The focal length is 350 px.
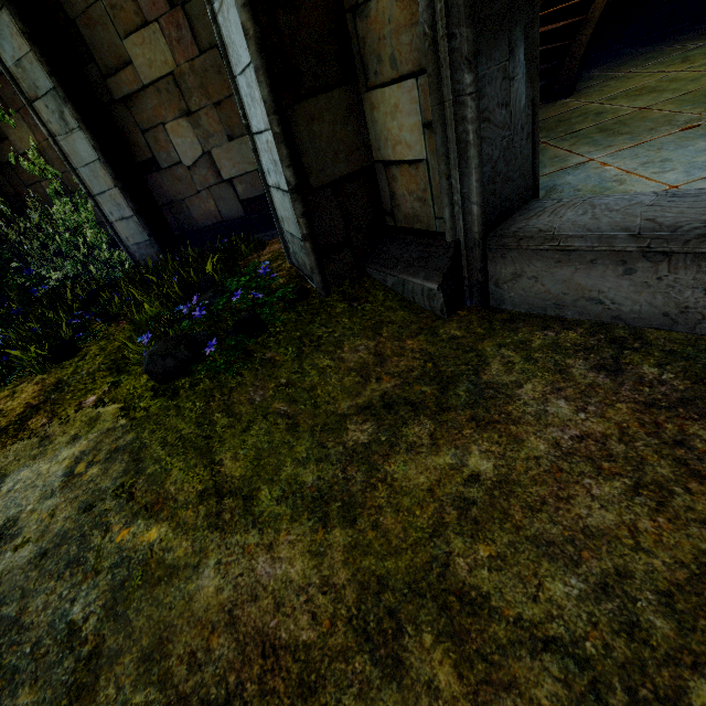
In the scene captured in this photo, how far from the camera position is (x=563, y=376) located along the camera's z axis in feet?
6.44

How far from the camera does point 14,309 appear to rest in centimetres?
498

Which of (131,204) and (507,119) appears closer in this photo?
(507,119)

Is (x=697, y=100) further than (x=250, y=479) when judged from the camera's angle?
Yes

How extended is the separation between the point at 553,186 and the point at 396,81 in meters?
1.92

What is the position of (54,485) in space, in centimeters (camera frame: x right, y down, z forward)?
(-179, 80, 212)

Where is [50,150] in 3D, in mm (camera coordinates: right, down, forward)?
(-4731, -3163, 5516)

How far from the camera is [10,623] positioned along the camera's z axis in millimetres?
1549

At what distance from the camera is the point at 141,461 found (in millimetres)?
2072

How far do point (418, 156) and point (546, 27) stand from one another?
6.92 metres

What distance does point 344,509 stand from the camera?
165 centimetres

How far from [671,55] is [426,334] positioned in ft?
23.7

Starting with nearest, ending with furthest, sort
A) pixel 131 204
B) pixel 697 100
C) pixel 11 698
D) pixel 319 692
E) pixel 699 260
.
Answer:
1. pixel 319 692
2. pixel 11 698
3. pixel 699 260
4. pixel 697 100
5. pixel 131 204

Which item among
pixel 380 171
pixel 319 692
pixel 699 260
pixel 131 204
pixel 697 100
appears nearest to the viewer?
pixel 319 692

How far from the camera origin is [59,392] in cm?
309

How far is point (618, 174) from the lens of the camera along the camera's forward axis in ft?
10.1

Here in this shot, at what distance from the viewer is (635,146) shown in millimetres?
3416

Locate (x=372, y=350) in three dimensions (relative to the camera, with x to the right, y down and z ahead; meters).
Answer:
(0.14, -0.02, 2.48)

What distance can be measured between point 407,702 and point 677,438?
4.85 ft

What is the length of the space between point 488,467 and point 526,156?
6.88 ft

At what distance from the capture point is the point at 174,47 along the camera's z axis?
161 inches

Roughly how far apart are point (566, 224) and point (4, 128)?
8037 mm

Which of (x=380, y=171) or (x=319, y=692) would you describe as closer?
(x=319, y=692)
